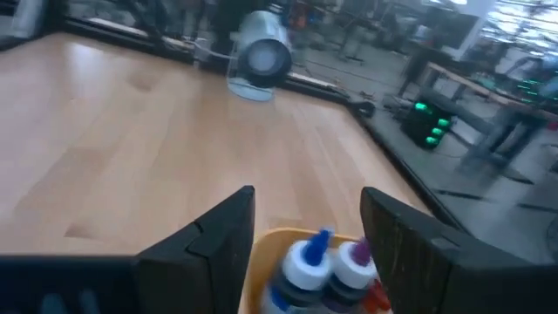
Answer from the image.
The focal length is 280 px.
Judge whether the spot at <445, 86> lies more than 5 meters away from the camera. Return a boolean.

False

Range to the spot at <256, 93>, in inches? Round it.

25 inches.

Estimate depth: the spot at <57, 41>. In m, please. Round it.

0.57 meters.

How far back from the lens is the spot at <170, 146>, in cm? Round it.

39 centimeters.

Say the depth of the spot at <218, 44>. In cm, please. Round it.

70 centimeters.

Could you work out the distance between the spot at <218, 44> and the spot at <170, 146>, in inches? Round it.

16 inches.

